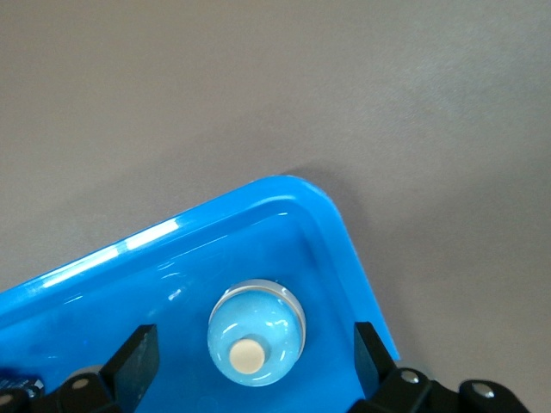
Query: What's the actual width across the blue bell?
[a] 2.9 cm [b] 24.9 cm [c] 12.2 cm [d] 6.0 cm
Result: d
